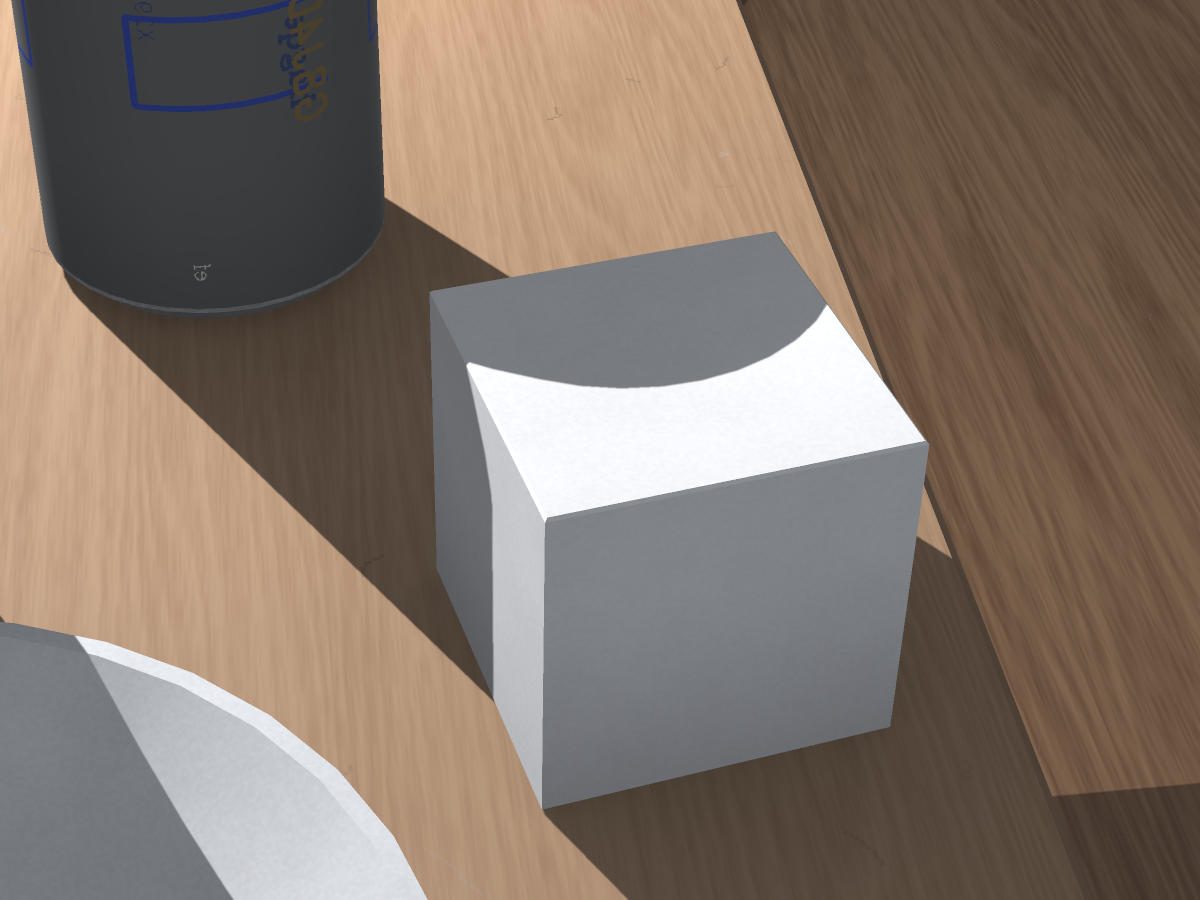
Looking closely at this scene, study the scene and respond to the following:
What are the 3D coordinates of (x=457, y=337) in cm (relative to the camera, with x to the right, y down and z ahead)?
(-2.1, -1.6, 34.8)

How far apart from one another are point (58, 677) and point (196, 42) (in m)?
0.122

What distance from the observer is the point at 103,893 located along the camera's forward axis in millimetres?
327

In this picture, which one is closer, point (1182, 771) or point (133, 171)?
point (133, 171)

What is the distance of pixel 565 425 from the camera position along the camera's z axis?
13.07 inches

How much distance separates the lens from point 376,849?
0.314 meters

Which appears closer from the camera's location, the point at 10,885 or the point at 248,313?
the point at 10,885

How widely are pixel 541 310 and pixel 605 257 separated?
11.4 centimetres

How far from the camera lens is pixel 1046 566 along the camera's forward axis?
1839 millimetres

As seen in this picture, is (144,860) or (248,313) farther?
(248,313)

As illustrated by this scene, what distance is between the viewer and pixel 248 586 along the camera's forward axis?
38.8 centimetres

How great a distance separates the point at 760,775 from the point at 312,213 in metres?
0.144

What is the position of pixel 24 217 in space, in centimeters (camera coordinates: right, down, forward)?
(-11.4, -4.6, 47.2)

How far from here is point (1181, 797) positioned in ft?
5.416

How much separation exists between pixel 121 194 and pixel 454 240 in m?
0.071

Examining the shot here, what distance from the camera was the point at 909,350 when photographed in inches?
81.01

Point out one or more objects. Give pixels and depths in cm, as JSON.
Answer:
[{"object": "block", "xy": [670, 512], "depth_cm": 32.3}]

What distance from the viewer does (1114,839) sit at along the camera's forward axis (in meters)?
1.619
